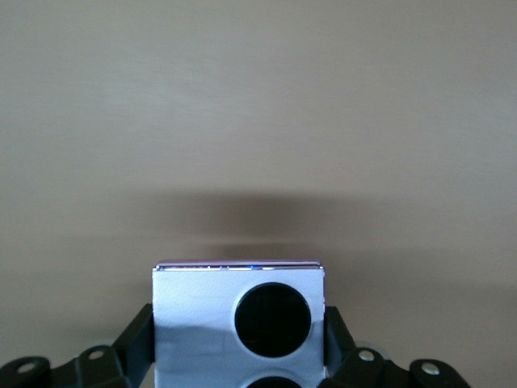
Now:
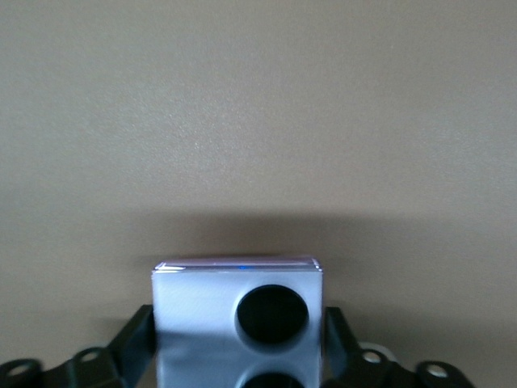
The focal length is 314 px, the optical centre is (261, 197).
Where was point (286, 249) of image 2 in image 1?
[402, 190]
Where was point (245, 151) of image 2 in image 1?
[378, 122]
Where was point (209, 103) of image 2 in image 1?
[356, 87]
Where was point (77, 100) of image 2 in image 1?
[265, 84]
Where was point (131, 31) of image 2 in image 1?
[304, 34]
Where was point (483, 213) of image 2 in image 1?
out of view
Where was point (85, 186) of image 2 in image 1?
[268, 145]
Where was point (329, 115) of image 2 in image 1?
[436, 97]
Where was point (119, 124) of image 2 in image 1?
[293, 101]
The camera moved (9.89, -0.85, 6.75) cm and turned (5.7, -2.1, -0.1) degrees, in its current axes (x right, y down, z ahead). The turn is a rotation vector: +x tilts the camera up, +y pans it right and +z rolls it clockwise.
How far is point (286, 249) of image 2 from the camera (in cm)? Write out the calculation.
Same point in image 1: (402, 190)
Lens distortion: small
Without the rotation = (402, 190) rotated by (-5.7, 2.1, 0.1) degrees = (416, 222)
Disparity in x = 416 - 286 = 130 px
Pixels from centre = 416 - 261 = 155 px
Depth = (focal length * move right - pixels from centre * move ahead) / disparity = (314 * 9.89 - 155 * 6.75) / 130 = (3105.46 - 1046.25) / 130 = 2059.21 / 130 = 15.8 cm
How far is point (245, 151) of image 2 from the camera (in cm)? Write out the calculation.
Same point in image 1: (378, 122)
Lens distortion: small
Without the rotation = (378, 122) rotated by (-5.7, 2.1, 0.1) degrees = (389, 154)
Disparity in x = 389 - 245 = 144 px
Pixels from centre = 389 - 261 = 128 px
Depth = (focal length * move right - pixels from centre * move ahead) / disparity = (314 * 9.89 - 128 * 6.75) / 144 = (3105.46 - 864) / 144 = 2241.46 / 144 = 15.6 cm
